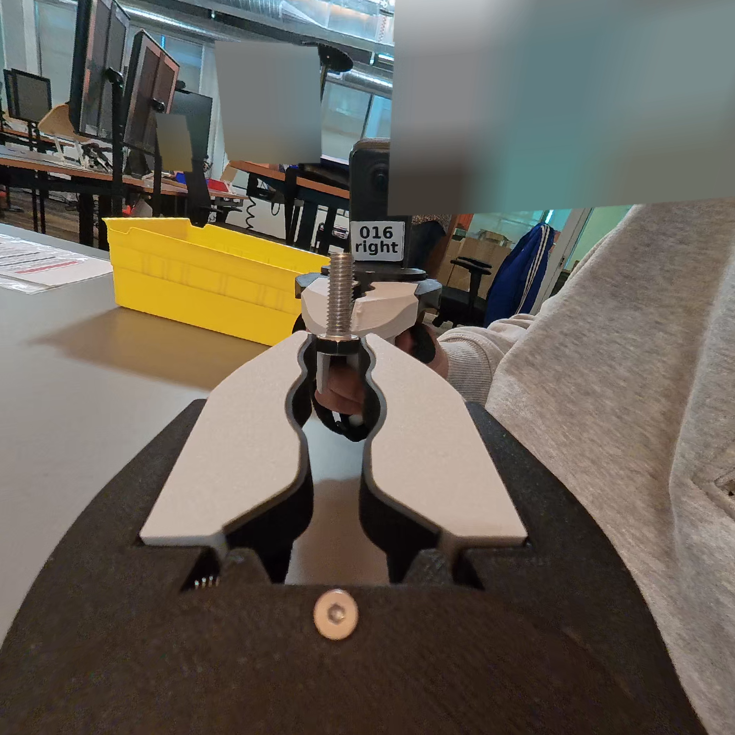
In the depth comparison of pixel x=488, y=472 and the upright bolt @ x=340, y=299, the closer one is pixel x=488, y=472.
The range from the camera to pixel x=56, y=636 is 4.9 cm.
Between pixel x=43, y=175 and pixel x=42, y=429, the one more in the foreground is pixel x=42, y=429.
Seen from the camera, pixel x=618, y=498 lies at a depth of 21.2 cm.
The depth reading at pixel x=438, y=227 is 229.1 cm.
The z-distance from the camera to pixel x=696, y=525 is 17.1 cm.
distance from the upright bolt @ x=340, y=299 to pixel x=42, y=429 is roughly 23.9 cm
